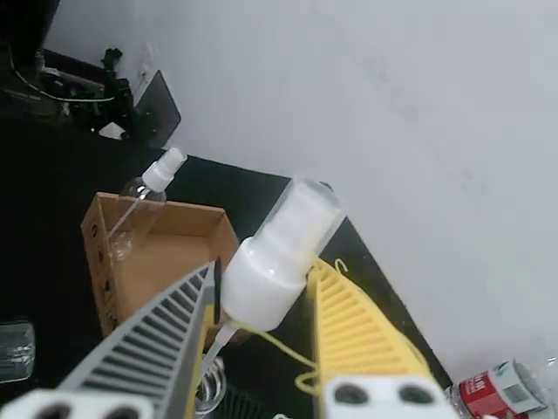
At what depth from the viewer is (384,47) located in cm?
75.7

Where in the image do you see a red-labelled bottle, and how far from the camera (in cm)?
(501, 388), 52.5 cm

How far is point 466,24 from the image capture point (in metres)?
0.640

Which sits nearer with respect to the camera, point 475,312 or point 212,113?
point 475,312

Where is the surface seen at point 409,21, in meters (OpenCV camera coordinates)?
(0.254, -0.328, 0.716)

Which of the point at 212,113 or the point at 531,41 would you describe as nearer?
the point at 531,41

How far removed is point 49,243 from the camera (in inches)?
16.53

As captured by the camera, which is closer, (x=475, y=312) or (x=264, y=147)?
(x=475, y=312)

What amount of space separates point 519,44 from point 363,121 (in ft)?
0.927

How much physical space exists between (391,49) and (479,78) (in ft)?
0.594

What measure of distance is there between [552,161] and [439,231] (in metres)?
0.192

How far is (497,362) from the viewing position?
0.604 metres

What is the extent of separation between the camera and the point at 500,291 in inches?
23.86

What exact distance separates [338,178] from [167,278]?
18.23 inches

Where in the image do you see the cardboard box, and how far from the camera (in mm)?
(105, 263), 407 mm

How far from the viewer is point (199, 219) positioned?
53.4 centimetres

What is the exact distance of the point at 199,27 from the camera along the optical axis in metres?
1.254

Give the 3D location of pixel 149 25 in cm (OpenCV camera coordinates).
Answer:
(-44.6, -67.2, 150.1)

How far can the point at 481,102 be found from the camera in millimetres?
627
